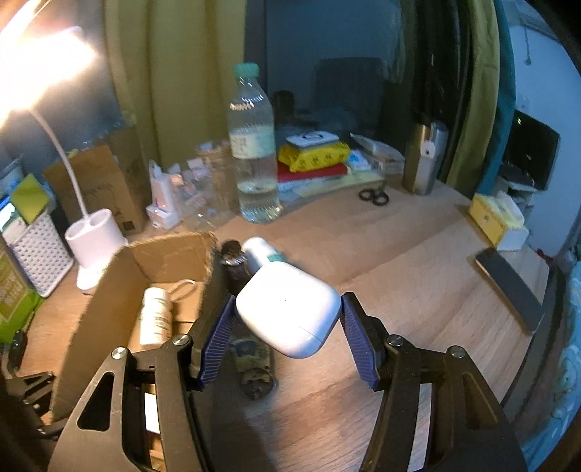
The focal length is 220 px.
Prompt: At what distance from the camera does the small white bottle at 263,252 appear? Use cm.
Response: 23.2 cm.

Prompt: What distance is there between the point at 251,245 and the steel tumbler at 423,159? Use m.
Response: 0.345 m.

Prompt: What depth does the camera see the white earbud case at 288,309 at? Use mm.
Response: 100 mm.

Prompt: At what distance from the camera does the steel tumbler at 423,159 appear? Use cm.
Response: 34.3 cm.

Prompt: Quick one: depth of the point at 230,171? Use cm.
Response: 32.3 cm.

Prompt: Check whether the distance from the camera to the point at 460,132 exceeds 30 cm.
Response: Yes.

